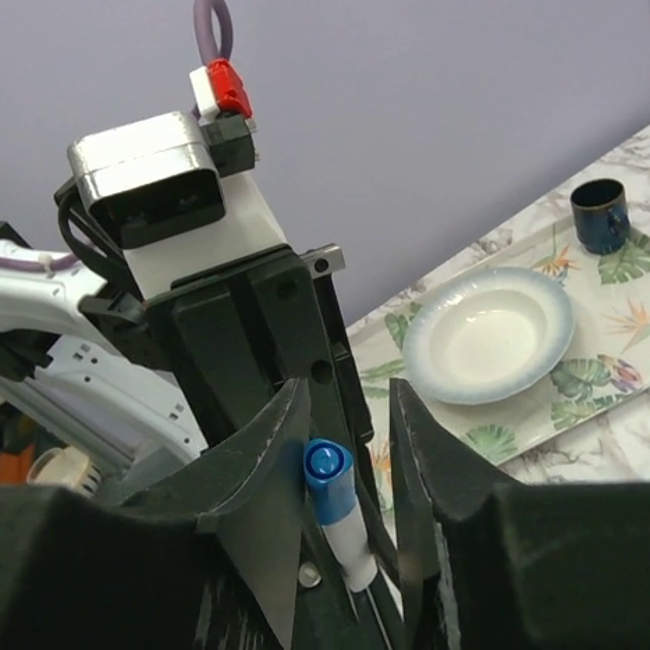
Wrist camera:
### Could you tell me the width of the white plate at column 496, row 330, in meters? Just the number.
0.206

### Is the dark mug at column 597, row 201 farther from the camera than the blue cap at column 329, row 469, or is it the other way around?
dark mug

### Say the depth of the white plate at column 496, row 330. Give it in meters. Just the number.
0.679

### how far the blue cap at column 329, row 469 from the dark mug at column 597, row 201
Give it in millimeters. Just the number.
663

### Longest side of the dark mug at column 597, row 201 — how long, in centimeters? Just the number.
9.5

